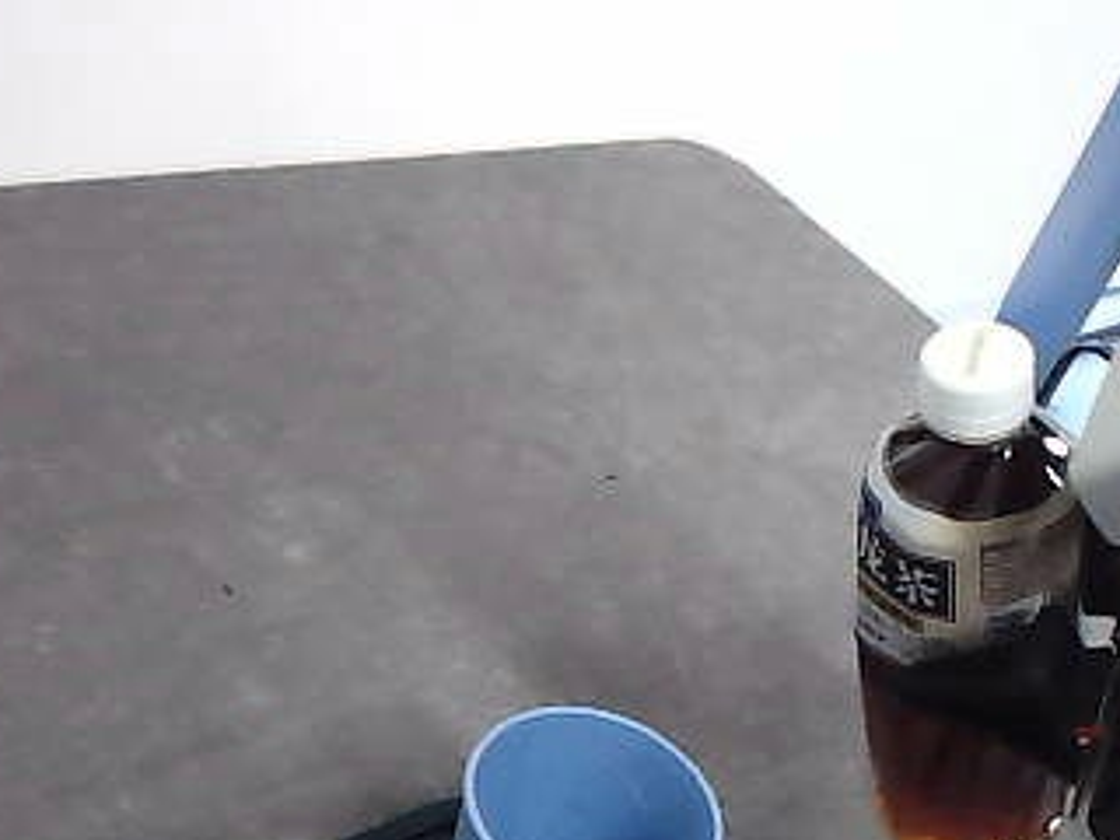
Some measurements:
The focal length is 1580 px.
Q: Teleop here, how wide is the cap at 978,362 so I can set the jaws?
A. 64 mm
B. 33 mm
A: B
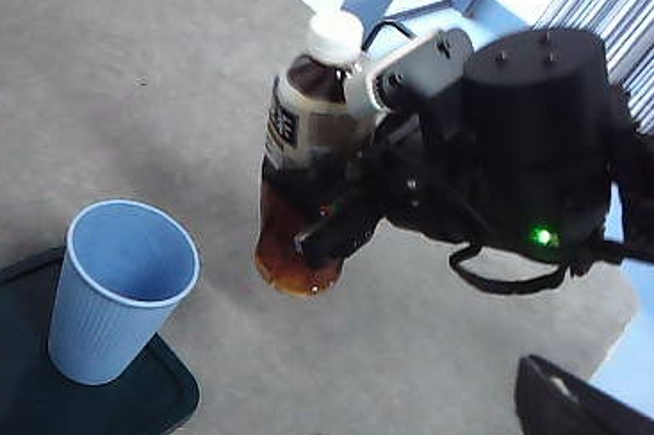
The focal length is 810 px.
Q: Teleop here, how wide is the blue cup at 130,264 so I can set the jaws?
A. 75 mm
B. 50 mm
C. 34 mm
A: A
